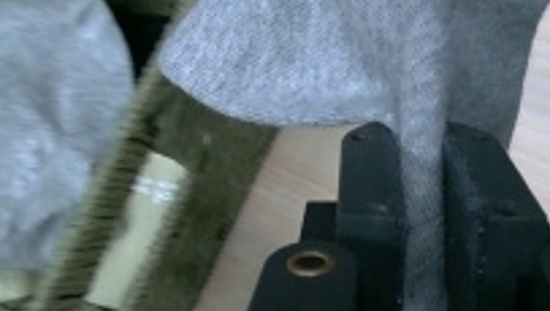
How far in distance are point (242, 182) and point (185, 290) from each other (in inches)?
2.16

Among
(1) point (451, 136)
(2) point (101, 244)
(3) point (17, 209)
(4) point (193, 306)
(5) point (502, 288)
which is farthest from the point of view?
(4) point (193, 306)

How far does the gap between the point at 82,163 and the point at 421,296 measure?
0.211 metres

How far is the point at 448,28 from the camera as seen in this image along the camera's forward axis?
0.315 feet

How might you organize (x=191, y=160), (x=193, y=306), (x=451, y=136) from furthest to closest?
(x=193, y=306) → (x=191, y=160) → (x=451, y=136)

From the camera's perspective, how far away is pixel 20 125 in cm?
27.9

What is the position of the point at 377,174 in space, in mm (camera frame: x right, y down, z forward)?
(16, 3, 88)

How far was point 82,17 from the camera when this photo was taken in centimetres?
29.7

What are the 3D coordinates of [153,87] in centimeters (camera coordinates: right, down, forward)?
(-3.7, -2.1, 18.7)

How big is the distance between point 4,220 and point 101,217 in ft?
0.315

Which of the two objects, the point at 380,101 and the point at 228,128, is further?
the point at 228,128

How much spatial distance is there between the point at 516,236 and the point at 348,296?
0.024 m

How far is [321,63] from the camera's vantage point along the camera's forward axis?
12.5cm

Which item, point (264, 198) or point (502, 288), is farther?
point (264, 198)

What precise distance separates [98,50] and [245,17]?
186 mm

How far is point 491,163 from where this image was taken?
0.086 meters

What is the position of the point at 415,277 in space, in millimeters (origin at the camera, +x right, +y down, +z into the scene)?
(23, 20, 94)

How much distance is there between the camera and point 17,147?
280 mm

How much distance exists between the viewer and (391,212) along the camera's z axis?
0.255 ft

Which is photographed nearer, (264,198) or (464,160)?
(464,160)

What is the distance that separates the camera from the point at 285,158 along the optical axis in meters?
0.297

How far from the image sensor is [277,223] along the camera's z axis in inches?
11.50

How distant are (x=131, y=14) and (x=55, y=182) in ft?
0.332
